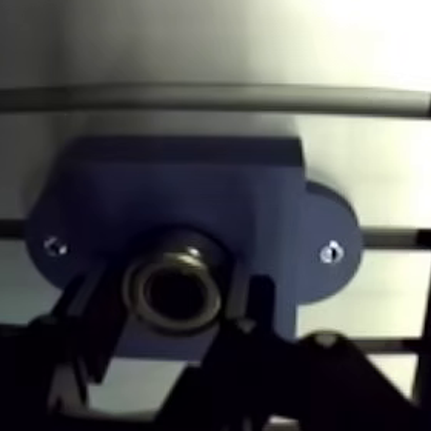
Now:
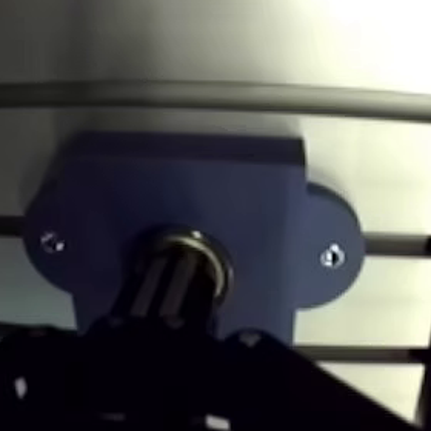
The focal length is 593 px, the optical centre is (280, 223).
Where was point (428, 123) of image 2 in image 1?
[417, 119]
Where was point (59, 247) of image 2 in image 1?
[62, 250]
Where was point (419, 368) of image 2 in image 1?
[412, 358]
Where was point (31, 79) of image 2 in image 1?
[25, 84]
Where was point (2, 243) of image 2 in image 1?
[5, 247]
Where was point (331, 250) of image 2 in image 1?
[331, 246]
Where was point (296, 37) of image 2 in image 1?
[286, 38]
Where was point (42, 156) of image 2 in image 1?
[38, 159]
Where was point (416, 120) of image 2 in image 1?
[405, 117]
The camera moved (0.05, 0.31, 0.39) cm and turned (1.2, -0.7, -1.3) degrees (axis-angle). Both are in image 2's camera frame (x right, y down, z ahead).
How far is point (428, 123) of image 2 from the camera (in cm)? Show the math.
Same point in image 1: (417, 119)
Lens distortion: too large to triangulate
Depth ≈ 18.5 cm
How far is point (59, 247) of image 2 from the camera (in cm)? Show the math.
Same point in image 1: (62, 250)
Lens distortion: too large to triangulate
Depth ≈ 19.2 cm
